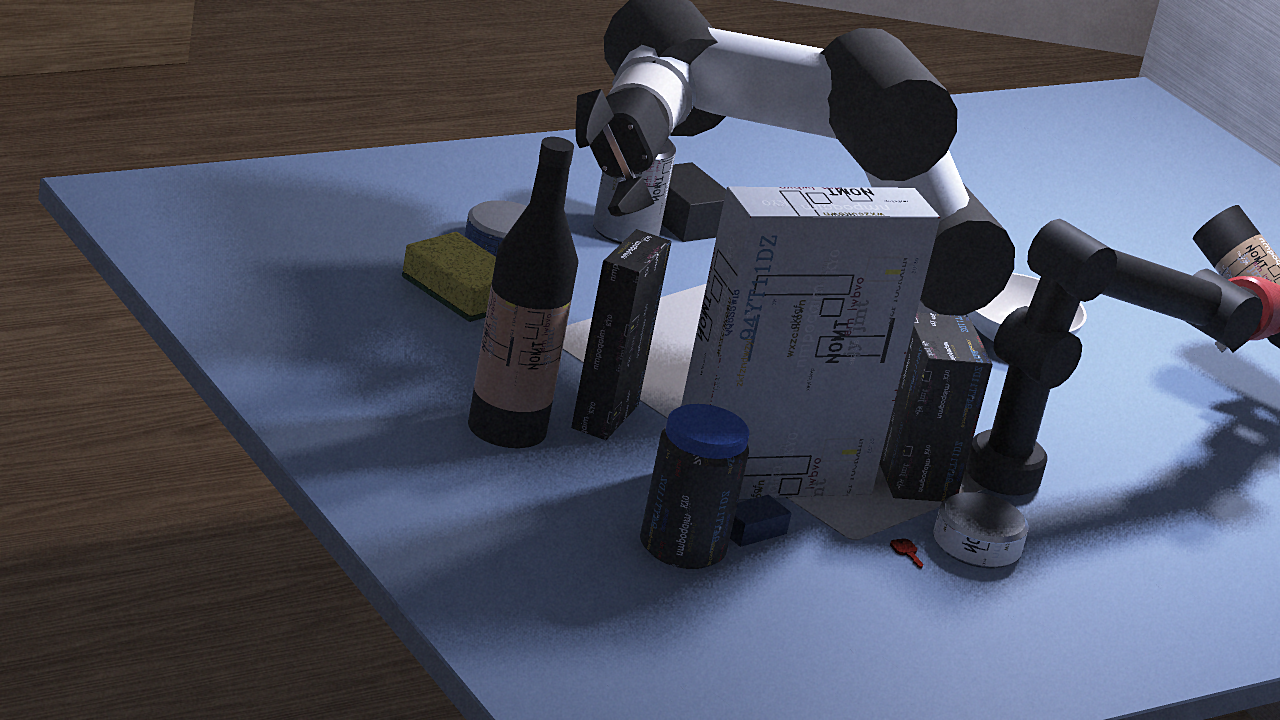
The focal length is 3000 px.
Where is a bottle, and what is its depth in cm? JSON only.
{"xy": [527, 312], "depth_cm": 276.2}
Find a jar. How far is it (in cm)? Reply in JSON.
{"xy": [695, 486], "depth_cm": 265.1}
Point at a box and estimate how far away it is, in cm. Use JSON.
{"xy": [621, 333], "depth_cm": 282.1}
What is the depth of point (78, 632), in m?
3.639
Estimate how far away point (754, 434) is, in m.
2.786
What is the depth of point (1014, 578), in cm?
278.4
